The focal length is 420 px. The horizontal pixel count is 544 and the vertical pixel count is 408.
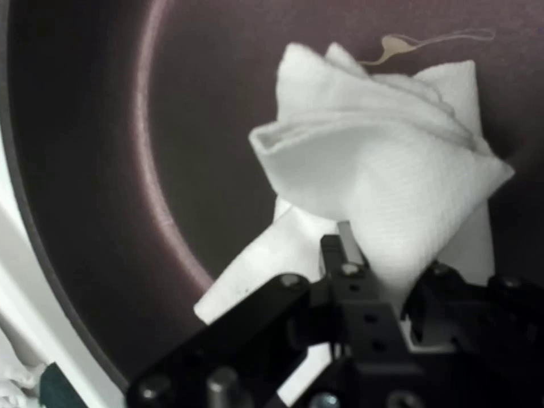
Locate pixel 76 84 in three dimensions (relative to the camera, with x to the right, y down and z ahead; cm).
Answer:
(-10.0, -6.1, 21.8)

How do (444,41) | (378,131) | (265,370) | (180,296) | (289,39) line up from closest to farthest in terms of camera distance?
(265,370) < (378,131) < (444,41) < (289,39) < (180,296)

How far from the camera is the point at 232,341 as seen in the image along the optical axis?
9.6 cm

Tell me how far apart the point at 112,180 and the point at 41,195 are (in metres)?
0.035

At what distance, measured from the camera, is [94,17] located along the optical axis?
209 mm

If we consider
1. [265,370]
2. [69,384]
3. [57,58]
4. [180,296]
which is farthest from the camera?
[69,384]

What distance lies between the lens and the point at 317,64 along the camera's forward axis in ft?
0.497

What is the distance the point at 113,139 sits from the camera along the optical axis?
234mm

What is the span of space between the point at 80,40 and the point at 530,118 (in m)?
0.207

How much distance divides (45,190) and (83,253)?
0.037 meters

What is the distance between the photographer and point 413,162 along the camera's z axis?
5.12 inches

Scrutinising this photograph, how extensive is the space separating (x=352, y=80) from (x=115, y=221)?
155 millimetres

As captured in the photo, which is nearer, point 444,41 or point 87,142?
point 444,41

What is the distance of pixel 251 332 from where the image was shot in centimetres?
9.8

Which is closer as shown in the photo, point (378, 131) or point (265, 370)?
point (265, 370)

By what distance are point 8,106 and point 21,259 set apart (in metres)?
0.135

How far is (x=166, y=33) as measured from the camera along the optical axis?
0.706ft

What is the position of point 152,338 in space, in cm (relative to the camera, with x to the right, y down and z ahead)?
(-6.2, 7.0, 22.0)

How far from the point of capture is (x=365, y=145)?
13.9 cm

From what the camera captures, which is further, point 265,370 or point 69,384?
point 69,384

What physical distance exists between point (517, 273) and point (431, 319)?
0.252ft

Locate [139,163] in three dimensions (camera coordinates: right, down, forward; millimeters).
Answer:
(-75, -23, 238)

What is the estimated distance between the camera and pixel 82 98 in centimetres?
22.2
